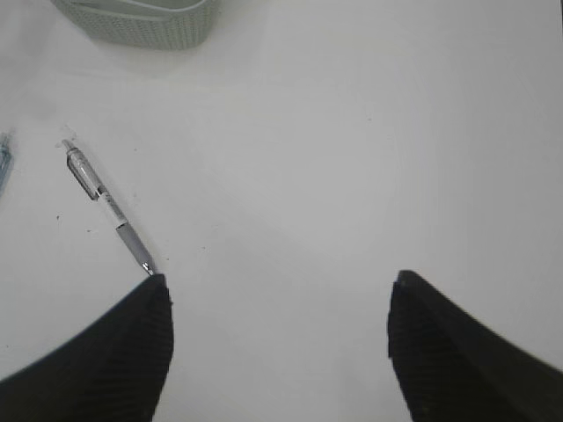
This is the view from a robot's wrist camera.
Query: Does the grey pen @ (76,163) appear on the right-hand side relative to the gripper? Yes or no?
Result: No.
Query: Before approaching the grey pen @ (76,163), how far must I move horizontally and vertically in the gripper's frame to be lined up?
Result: The sideways and vertical offset from the gripper's axis to the grey pen @ (76,163) is 17.6 centimetres left and 6.2 centimetres down.
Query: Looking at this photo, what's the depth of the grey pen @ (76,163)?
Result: The camera sees the grey pen @ (76,163) at a depth of 38.9 centimetres.
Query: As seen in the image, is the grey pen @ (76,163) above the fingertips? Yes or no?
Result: Yes.
